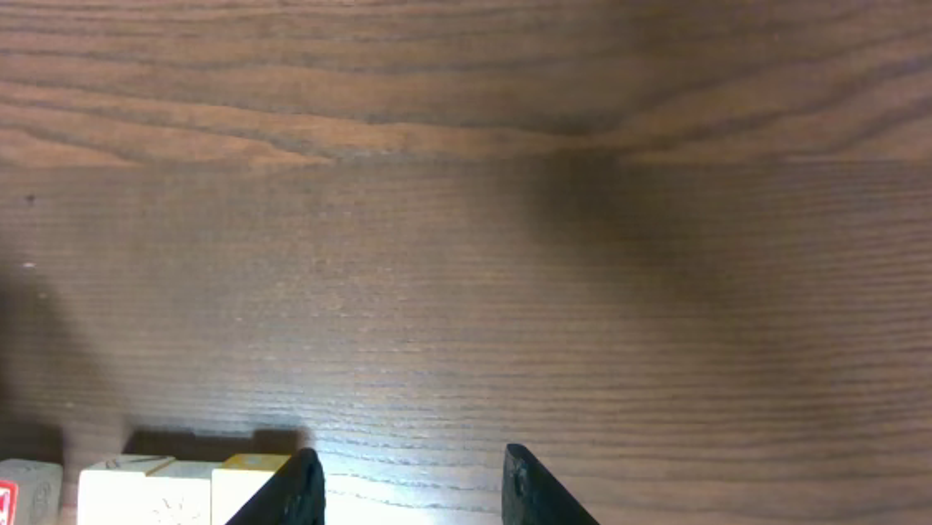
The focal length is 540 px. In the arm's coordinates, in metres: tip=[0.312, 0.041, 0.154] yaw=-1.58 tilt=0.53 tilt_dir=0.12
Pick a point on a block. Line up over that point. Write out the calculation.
Block: at (7, 494)
Going straight down, the gripper lands at: (428, 400)
Error right in the image ≈ -0.187 m
Error up in the image ≈ -0.042 m
Image right, in the arm's axes = (cos(yaw), sin(yaw)) = (cos(-1.58), sin(-1.58)) = (-0.009, -1.000)
Image up, in the arm's axes = (-sin(yaw), cos(yaw)) = (1.000, -0.009)
Move = error right × image right + error up × image up = -0.187 × (-0.009, -1.000) + (-0.042) × (1.000, -0.009) = (-0.040, 0.187) m
Goal = tip + move = (0.312, 0.041) + (-0.040, 0.187) = (0.272, 0.228) m
Length of the move = √((-0.040)² + 0.187²) = 0.191 m
Lined up before moving (within 0.02 m)? 0.191 ≥ 0.02, so no
